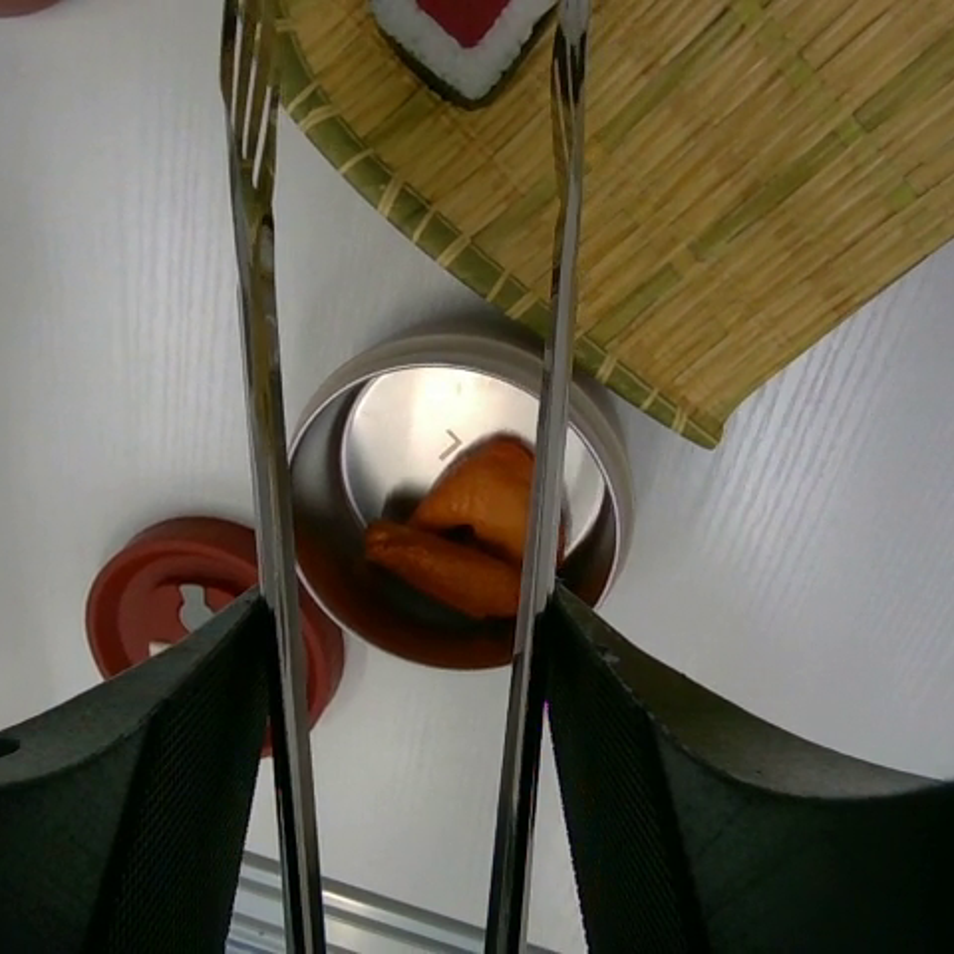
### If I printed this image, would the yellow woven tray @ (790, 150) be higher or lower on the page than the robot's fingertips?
higher

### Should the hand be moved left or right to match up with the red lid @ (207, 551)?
left

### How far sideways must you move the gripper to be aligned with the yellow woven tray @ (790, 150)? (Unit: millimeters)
right by 107 millimeters

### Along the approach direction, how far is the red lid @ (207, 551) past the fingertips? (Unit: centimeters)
10.4 centimeters

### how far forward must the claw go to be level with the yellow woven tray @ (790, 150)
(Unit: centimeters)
13.0 centimeters

